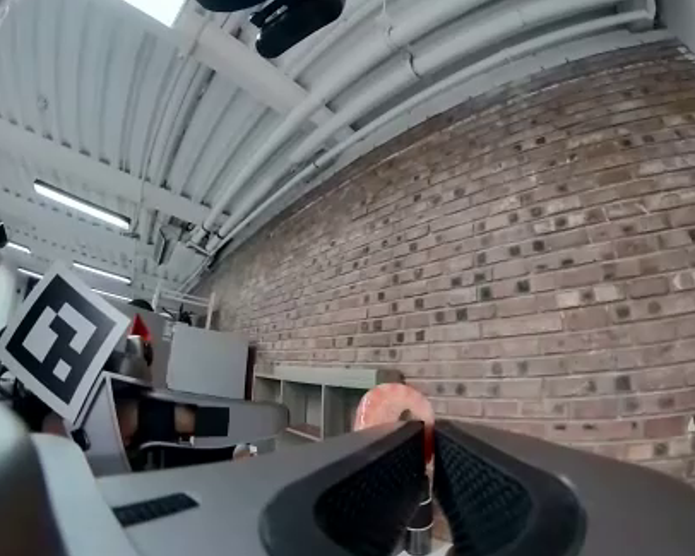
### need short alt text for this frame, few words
Robot gripper facing a brick wall

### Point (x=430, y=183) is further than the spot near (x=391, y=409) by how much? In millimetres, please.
903 millimetres

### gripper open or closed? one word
Closed

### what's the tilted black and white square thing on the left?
It's a printed fiducial marker, like an ArUco or AprilTag.

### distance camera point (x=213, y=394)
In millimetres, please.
1513 millimetres

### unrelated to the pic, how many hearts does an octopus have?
An octopus has three hearts.

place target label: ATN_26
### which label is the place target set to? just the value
ATN_26

